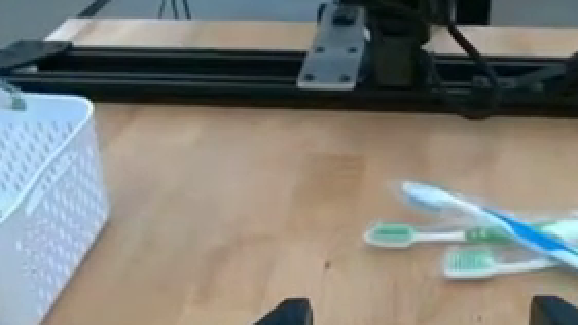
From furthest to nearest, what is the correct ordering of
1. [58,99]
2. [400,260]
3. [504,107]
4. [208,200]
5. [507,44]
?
[507,44] > [504,107] > [208,200] > [58,99] > [400,260]

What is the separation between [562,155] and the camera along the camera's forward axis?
49.3 cm

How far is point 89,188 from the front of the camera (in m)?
0.442

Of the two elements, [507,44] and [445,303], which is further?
[507,44]

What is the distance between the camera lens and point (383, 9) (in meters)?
0.537

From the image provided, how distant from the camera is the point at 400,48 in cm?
55.1

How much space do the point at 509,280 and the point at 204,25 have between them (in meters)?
0.465

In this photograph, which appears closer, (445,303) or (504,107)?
(445,303)

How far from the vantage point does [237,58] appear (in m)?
0.629

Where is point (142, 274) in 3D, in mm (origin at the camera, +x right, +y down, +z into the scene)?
(-91, 72, 430)

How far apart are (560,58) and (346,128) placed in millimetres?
205

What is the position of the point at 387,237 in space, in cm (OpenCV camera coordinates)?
(6.6, 5.0, 43.4)

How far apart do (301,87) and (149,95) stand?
0.459ft

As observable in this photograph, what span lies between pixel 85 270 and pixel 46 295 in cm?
4.0

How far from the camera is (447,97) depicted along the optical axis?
54.7 cm

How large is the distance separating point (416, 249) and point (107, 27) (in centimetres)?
47.6

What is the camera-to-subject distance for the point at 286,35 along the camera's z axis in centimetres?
69.6

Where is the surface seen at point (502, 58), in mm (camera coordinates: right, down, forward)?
(194, -94, 592)

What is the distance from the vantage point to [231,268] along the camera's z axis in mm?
427

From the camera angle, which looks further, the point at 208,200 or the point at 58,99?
the point at 208,200

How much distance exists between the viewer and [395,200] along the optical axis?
0.468 metres

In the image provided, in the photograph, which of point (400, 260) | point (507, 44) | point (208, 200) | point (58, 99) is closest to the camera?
point (400, 260)

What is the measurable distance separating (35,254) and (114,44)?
15.01 inches
